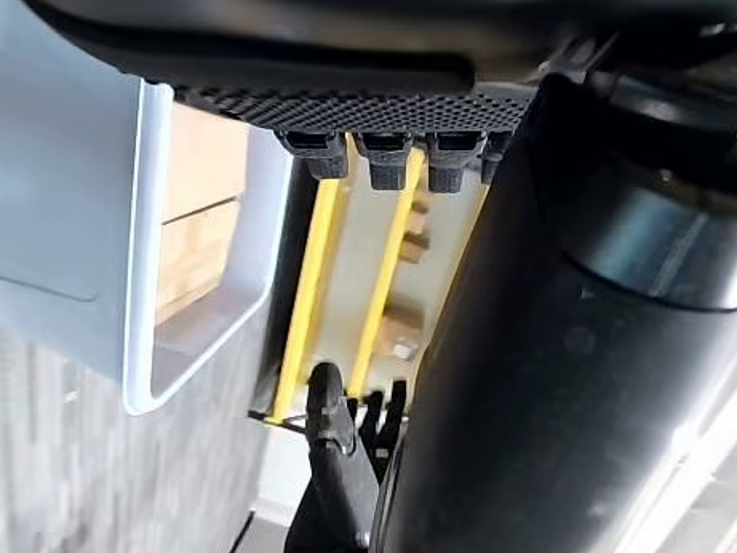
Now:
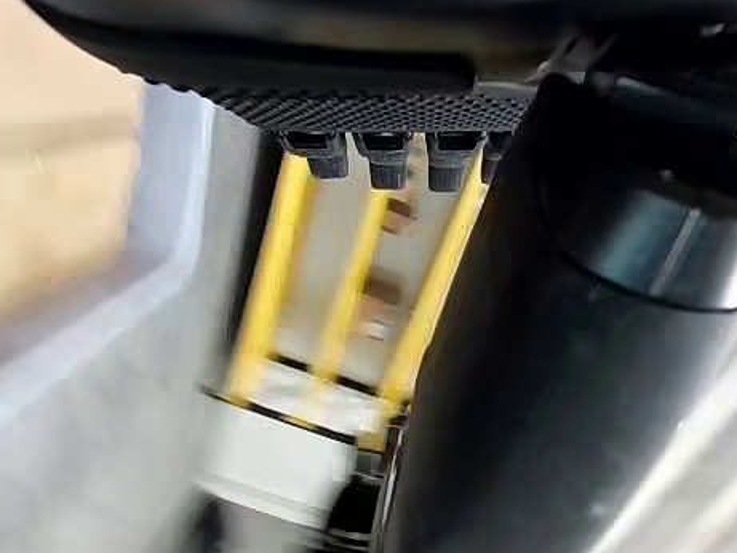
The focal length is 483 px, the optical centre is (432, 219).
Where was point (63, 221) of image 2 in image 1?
[196, 260]
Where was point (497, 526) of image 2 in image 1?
on the gripper
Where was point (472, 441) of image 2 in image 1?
on the gripper
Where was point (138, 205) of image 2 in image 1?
[237, 247]
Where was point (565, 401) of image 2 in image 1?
on the gripper
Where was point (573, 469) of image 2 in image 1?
on the gripper
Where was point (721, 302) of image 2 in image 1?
on the gripper
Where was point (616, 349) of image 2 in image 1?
on the gripper
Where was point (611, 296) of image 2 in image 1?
on the gripper
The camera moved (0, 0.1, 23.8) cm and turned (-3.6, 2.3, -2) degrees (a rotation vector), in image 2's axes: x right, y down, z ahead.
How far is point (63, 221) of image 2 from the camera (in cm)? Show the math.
Same point in image 1: (196, 260)
Lens distortion: small
Corrected for the turn = (196, 260) rotated by (3.6, -2.3, 2) degrees = (171, 221)
Shift in x = 171 - 63 = 108 px
Pixels from centre = 171 - 432 = -261 px
Depth = (focal length × move right - pixels from centre × move ahead) / shift = (483 × 0 - (-261) × 23.8) / 108 = (0 - (-6211.8)) / 108 = 6211.8 / 108 = 57.5 cm
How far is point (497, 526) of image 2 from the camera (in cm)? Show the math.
Same point in image 1: it moves with the camera, so can't triangulate
Depth ≈ 9.1 cm
